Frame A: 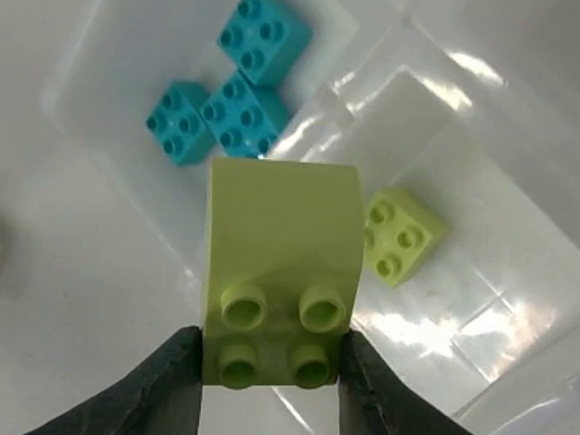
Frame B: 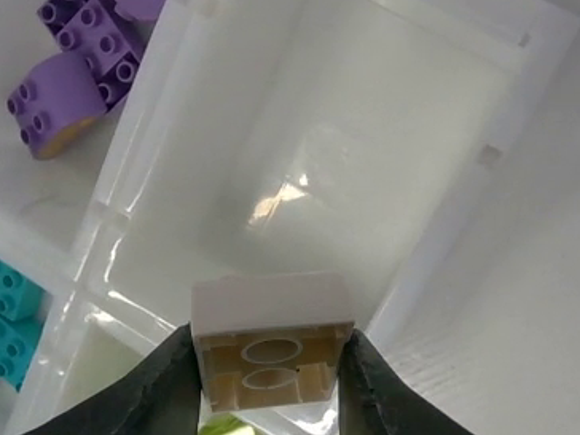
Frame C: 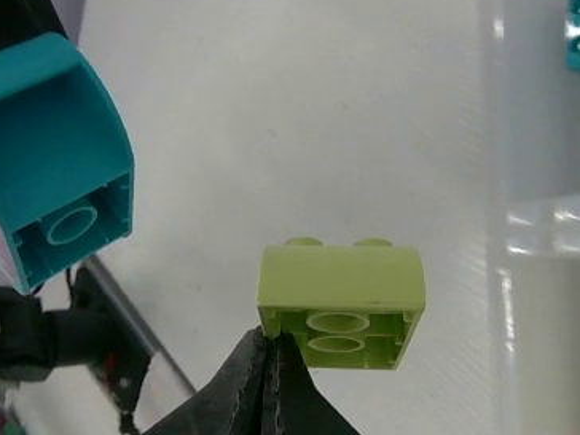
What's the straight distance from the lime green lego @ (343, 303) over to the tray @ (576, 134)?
Looks like 205 mm.
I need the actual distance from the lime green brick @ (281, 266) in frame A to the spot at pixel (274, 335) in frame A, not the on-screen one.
16 mm or so.
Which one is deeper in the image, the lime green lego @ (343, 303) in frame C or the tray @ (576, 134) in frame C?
Farther: the tray
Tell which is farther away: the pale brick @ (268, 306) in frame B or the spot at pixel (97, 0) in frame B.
The spot at pixel (97, 0) in frame B sits farther back.
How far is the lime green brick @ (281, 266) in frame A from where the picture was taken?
Maybe 119 mm.
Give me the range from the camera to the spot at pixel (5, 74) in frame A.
The spot at pixel (5, 74) in frame A sits about 428 mm away.
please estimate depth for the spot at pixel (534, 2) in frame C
Roughly 270 mm from the viewpoint.
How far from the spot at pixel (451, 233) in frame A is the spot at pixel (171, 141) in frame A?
Looks like 147 mm.
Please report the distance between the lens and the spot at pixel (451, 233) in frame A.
Looks like 269 mm.
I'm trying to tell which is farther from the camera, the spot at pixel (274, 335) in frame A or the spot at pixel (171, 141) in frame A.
It's the spot at pixel (171, 141) in frame A.
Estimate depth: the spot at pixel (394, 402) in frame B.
95 mm from the camera.
